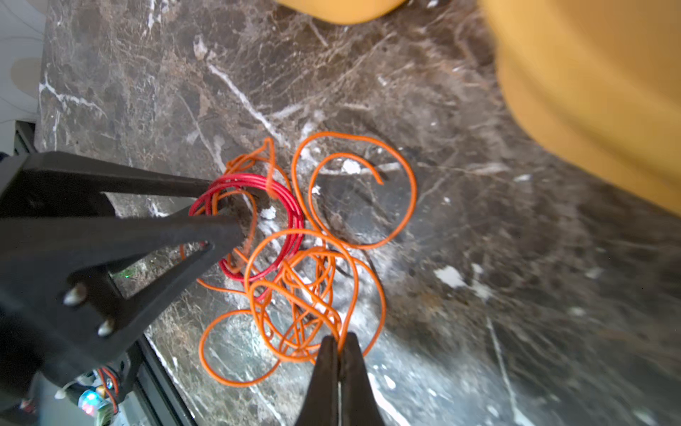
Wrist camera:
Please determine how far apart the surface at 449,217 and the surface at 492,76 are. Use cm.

5.2 centimetres

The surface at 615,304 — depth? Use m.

0.077 metres

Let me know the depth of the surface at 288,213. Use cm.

13.1 centimetres

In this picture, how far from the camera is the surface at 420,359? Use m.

0.107 metres

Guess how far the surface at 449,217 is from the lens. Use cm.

9.8 centimetres

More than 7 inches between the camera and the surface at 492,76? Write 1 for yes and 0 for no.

0

